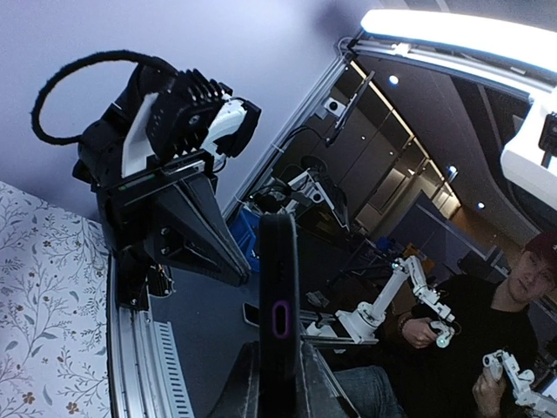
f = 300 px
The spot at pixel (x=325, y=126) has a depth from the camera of 809 mm.
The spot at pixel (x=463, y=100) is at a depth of 2803 mm.
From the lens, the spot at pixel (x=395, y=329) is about 950 mm away.
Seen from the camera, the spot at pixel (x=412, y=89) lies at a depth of 3410 mm.
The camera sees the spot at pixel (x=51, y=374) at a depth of 287 mm.
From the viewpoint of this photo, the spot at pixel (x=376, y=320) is 964 mm away.
